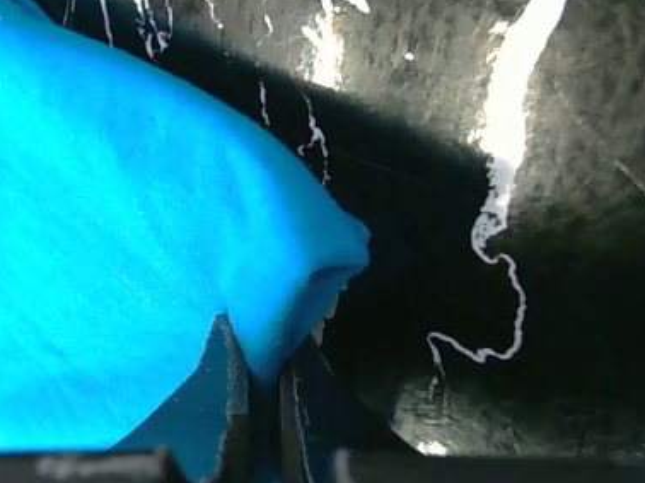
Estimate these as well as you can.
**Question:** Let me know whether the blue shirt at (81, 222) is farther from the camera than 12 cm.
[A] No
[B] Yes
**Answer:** [B] Yes

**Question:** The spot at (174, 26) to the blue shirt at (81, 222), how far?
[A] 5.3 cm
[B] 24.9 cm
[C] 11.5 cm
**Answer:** [A] 5.3 cm

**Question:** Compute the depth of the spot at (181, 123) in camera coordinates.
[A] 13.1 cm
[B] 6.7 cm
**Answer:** [A] 13.1 cm

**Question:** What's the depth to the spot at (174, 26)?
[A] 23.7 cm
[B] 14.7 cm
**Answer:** [B] 14.7 cm

